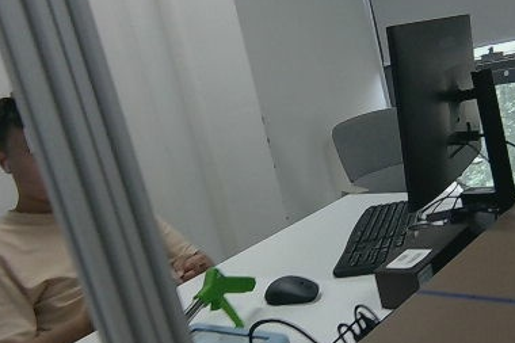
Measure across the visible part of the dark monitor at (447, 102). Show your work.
True span ≈ 31.1 cm
Opposite edges: (436, 19), (458, 177)
Span in the image = √((458 - 436)² + (177 - 19)²) = 160 px
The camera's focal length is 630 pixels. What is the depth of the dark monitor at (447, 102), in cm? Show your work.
Depth = focal length × true span / span in the image = 630 × 31.1 / 160 = 122.5 cm
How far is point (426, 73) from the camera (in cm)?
112.1
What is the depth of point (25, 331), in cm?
124.1
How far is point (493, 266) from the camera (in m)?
0.856
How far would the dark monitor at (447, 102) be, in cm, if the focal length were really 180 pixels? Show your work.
Depth = focal length × true span / span in the image = 180 × 31.1 / 160 = 35.0 cm
